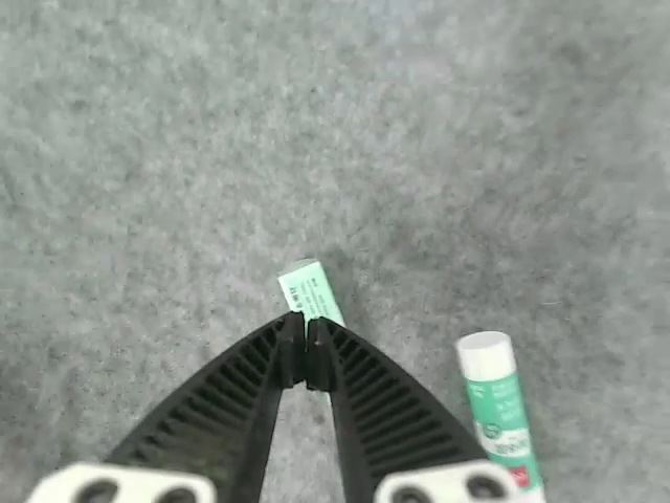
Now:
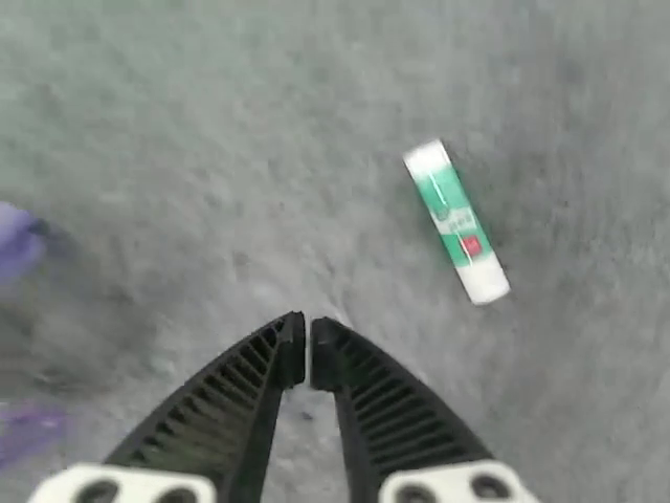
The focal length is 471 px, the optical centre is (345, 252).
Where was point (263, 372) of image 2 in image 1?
on the gripper
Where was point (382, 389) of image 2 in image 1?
on the gripper
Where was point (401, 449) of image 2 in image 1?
on the gripper
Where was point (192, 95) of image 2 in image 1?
[206, 198]
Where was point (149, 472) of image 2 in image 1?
on the gripper
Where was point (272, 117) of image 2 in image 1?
[306, 245]
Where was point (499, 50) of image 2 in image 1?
[611, 207]
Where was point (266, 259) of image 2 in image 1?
hidden
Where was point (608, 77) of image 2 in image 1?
out of view
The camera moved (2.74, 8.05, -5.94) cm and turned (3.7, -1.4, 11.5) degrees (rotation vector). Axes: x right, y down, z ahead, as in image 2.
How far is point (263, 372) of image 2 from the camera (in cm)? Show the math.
Same point in image 1: it moves with the camera, so can't triangulate
Depth by eye ≈ 11.3 cm
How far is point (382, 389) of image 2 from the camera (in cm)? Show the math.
Same point in image 1: it moves with the camera, so can't triangulate
Depth by eye ≈ 10.3 cm
